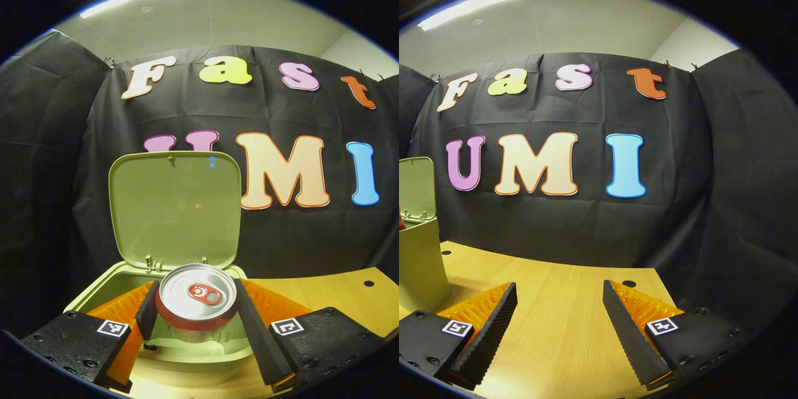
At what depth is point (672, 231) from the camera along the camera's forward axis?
2.573 ft

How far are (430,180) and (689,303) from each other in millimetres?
1342

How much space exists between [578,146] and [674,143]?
44.5cm

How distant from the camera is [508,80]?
2.270ft

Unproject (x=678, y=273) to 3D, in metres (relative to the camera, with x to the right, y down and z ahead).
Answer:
(0.454, 0.433, 0.800)

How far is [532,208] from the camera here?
28.47 inches

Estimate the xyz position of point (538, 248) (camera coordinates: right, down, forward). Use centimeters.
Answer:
(-26.8, 25.7, 73.9)

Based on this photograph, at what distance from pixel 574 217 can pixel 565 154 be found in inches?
12.18

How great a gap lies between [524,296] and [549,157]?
62.8 cm

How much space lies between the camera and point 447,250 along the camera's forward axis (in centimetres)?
58.2

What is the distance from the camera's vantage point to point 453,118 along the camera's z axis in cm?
66.5

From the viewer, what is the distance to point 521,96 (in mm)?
699

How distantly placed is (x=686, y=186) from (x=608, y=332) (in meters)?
0.712

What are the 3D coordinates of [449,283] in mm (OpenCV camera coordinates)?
(-497, 340, 375)

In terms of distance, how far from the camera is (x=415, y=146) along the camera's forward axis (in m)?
0.644

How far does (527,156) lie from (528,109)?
28.8cm

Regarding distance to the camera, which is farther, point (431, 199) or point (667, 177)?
point (667, 177)

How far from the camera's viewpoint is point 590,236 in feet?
2.441

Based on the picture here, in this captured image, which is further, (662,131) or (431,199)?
(662,131)

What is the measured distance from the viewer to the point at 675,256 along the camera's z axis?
31.01 inches

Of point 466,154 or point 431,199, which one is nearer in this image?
point 431,199
